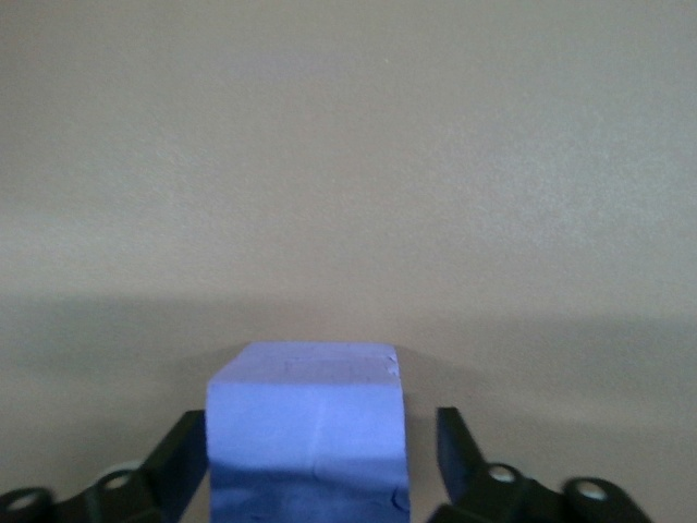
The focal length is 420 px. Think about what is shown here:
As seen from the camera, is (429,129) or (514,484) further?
(429,129)

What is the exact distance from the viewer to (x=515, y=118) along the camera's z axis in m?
0.173

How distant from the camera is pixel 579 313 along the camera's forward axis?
0.177 m

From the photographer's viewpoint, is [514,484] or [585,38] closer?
[514,484]

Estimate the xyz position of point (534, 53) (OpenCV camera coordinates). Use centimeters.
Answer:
(7.6, -8.6, 17.2)

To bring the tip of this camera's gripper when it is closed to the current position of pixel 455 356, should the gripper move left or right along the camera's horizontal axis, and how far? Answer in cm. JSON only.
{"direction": "right", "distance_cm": 5.5}

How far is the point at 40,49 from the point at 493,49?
190 millimetres

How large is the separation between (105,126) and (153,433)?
0.132m

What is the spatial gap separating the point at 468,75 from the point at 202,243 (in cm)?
13.1

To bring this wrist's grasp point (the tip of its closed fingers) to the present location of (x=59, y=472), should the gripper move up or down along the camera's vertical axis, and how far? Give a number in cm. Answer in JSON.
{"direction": "down", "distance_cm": 3.1}

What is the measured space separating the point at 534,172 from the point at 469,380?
91mm

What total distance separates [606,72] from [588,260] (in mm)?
79

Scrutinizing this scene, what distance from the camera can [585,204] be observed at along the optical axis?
17.5 centimetres

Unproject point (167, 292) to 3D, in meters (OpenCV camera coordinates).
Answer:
(-0.078, 0.012, 0.178)

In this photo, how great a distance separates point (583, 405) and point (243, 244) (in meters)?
0.159

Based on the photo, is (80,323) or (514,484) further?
(80,323)

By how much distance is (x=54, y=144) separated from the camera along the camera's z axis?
0.177m

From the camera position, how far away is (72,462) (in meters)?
0.182

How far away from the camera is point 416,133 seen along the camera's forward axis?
0.571ft

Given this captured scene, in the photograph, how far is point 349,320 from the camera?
177 mm

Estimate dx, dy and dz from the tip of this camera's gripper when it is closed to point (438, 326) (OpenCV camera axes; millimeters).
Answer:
(47, -33, 12)

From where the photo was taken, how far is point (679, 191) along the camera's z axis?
17.5cm

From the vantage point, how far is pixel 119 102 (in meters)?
0.176

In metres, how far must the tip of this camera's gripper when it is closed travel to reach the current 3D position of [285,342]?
0.033

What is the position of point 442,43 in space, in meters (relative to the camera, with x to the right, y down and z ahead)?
(0.038, -0.091, 0.173)
